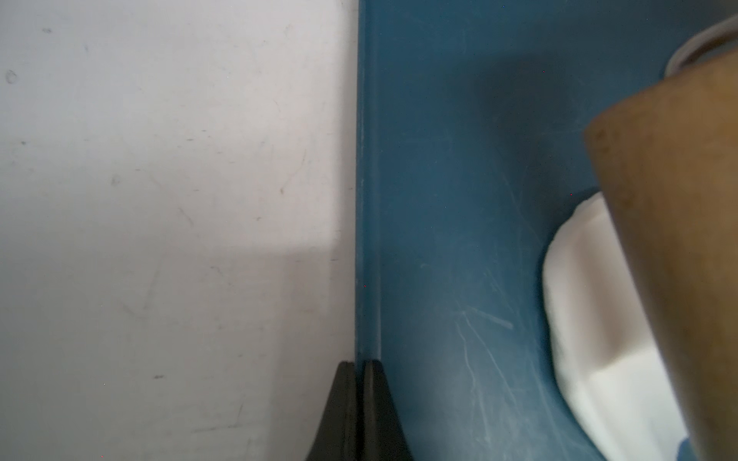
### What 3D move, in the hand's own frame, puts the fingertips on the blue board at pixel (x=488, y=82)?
right: 5.3 cm / up: 8.9 cm / forward: 6.3 cm

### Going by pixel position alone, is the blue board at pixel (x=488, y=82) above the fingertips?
yes

